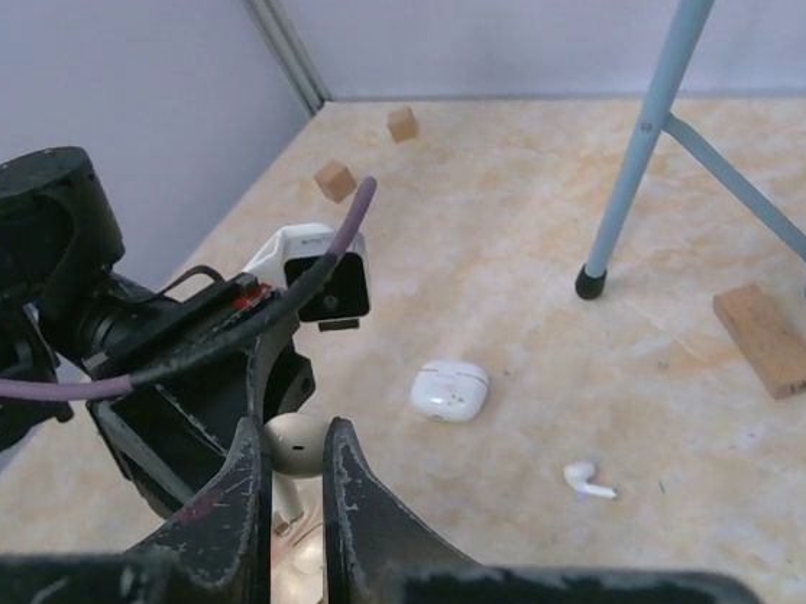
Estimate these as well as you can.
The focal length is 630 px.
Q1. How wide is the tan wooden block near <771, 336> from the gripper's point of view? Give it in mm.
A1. 32 millimetres

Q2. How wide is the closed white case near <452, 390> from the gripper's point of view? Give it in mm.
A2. 52 millimetres

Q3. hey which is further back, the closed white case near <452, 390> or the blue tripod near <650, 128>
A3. the closed white case

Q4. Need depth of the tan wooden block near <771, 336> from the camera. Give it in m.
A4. 0.362 metres

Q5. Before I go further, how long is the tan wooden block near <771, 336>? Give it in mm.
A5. 76 millimetres

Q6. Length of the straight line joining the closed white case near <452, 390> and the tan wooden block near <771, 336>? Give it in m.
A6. 0.191 metres

